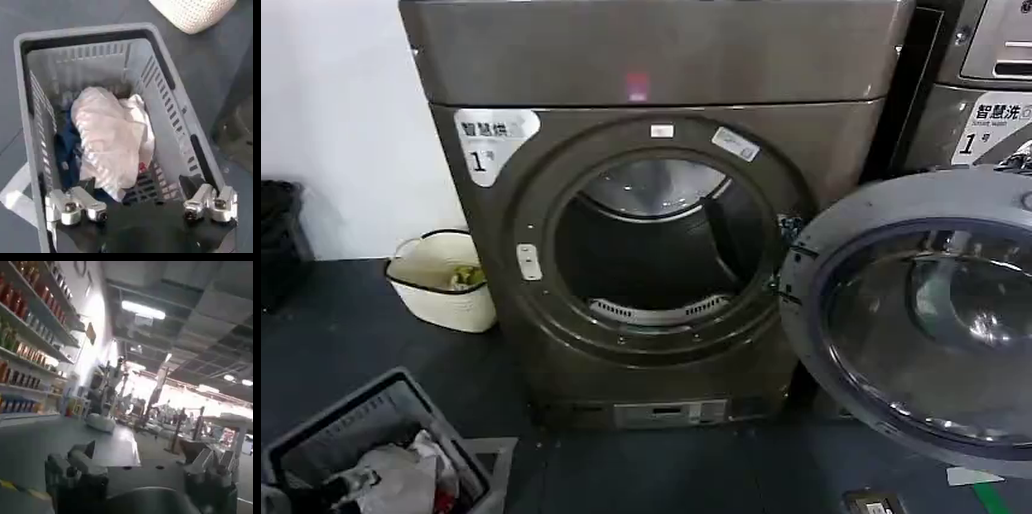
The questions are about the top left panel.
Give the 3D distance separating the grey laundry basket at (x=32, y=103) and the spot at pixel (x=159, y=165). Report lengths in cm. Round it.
roughly 32 cm
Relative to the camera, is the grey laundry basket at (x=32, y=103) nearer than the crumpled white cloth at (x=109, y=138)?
yes
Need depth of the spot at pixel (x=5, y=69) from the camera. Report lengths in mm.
roughly 657 mm
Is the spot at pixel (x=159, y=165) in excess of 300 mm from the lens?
yes
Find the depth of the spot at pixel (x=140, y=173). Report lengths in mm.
roughly 573 mm
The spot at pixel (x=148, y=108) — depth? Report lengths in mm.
roughly 563 mm
